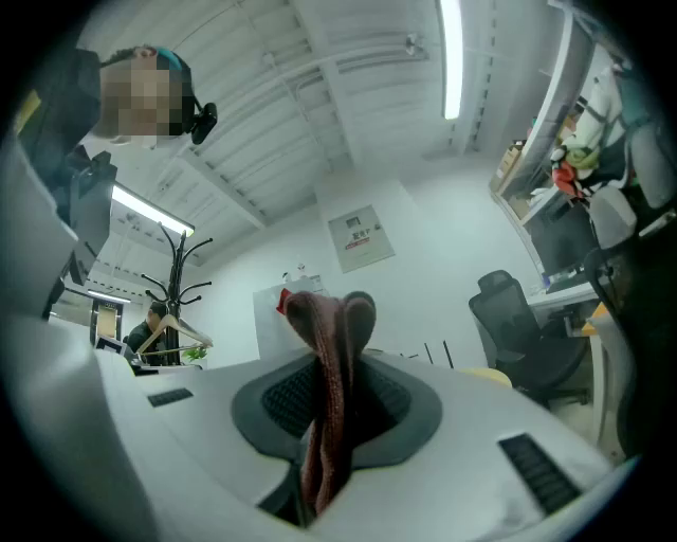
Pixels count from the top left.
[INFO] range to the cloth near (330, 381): 0.08 meters
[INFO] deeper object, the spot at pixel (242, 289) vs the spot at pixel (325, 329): the spot at pixel (242, 289)
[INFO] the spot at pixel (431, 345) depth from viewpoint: 1.00 meters
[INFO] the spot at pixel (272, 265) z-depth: 1.87 meters
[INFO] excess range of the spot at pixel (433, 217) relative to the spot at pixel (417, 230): 0.21 meters
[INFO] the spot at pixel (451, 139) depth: 1.59 meters
